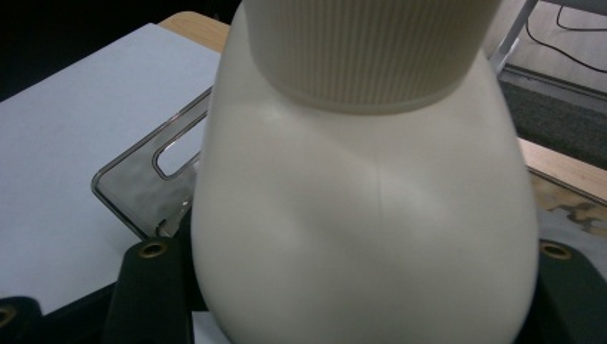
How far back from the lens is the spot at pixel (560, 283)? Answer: 6.4 cm
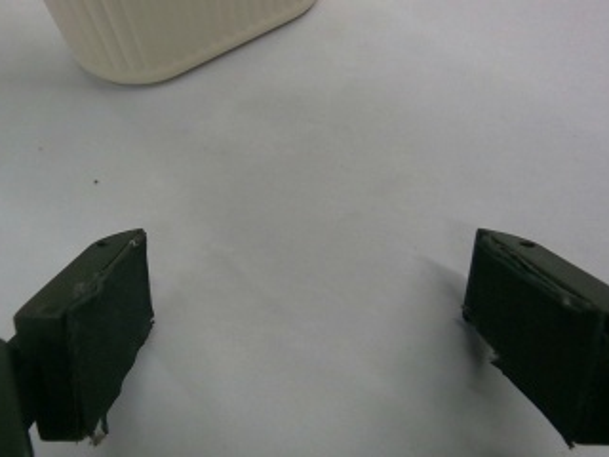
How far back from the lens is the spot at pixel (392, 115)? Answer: 13.3 cm
